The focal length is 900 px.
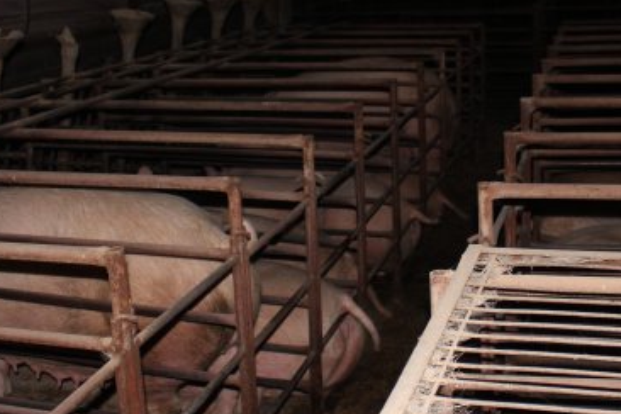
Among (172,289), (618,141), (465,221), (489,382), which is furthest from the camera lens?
(465,221)

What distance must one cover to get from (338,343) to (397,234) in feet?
4.78

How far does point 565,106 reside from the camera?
4150mm

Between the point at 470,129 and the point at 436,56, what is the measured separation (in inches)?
85.9

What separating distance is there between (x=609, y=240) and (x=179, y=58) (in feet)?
12.5

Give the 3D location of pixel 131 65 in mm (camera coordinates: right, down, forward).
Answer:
(-1329, -1056, 6745)

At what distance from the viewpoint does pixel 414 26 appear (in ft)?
30.0

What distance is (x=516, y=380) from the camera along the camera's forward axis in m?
1.55

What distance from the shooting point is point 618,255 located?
2.05m

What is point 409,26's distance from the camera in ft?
30.1

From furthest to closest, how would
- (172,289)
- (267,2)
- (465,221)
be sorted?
(267,2), (465,221), (172,289)

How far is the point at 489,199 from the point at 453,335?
2.74 feet

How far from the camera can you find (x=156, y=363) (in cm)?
421

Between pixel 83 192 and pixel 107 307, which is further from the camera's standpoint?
pixel 83 192

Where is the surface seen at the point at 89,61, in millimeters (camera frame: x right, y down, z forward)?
(-1891, -1244, 7775)

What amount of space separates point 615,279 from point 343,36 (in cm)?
732

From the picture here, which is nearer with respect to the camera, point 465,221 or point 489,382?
point 489,382

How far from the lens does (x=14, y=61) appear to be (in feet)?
22.4

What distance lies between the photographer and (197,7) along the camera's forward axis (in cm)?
861

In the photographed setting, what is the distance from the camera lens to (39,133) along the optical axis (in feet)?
13.5

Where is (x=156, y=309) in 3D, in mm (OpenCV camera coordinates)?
(-605, 405, 3614)

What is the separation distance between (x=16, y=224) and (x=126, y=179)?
1009 millimetres

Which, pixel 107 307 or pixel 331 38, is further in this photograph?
pixel 331 38
